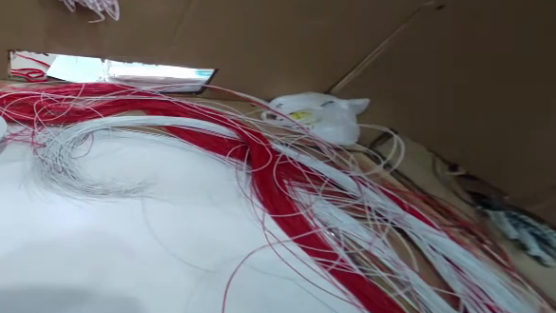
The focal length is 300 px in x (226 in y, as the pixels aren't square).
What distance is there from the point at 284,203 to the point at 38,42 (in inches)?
19.91

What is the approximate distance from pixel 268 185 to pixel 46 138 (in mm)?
323

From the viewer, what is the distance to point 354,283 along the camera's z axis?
44.8cm

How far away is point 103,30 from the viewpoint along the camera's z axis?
47.1 cm

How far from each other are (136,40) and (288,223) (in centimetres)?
43.7

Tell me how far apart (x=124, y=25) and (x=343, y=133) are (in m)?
0.437

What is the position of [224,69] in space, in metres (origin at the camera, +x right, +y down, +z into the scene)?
(-0.072, -0.218, 0.653)

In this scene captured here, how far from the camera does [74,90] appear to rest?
49.8cm

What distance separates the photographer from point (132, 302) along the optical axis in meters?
0.278

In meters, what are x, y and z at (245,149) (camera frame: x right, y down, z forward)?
(-0.035, -0.014, 0.564)

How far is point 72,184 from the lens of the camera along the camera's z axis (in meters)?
0.338

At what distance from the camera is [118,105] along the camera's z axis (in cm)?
52.8

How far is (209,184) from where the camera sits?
1.557 feet

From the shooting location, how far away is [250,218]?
0.456 metres

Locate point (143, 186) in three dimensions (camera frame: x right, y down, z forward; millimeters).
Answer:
(-140, 55, 401)

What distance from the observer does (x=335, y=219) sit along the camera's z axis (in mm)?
519

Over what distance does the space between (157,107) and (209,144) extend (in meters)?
0.133
